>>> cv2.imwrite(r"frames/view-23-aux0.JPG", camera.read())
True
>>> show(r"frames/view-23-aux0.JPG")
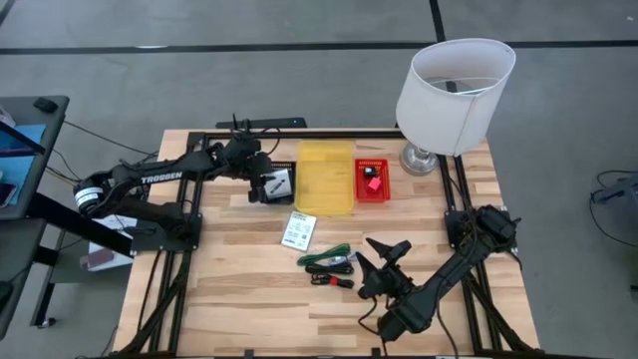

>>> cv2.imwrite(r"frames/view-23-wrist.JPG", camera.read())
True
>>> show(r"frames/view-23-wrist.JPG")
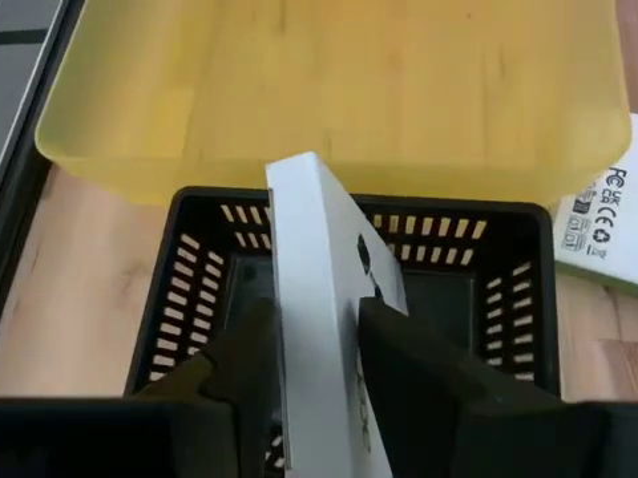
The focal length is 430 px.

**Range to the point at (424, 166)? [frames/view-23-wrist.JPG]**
17.3 cm

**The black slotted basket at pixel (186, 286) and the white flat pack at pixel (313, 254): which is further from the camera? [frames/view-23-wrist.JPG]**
the black slotted basket

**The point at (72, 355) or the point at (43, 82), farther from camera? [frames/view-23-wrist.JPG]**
the point at (43, 82)

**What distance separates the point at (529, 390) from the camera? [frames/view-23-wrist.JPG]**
6.5 cm

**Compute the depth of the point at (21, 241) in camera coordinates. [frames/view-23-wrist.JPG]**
25.6 cm

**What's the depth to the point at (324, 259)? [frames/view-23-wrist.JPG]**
9.9 cm

